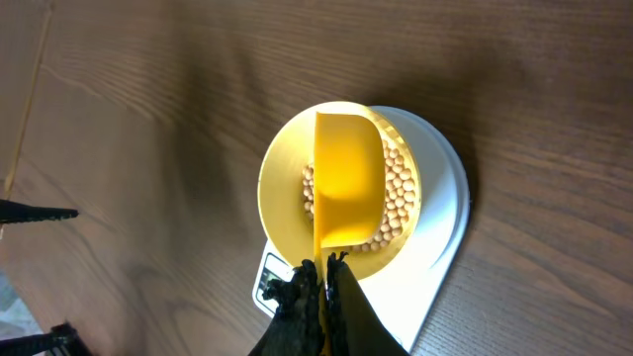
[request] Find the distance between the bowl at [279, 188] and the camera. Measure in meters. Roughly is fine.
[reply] Its depth is about 0.25 meters.
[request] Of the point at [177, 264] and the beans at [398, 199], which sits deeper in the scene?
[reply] My answer is the point at [177, 264].
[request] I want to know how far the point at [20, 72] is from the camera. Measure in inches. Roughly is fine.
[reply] The depth is 28 inches.
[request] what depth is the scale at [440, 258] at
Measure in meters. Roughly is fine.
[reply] It's roughly 0.23 meters from the lens.
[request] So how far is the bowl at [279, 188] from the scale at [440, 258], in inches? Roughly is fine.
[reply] Approximately 5 inches.
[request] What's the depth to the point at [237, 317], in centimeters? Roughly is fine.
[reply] Roughly 35 centimeters from the viewpoint.
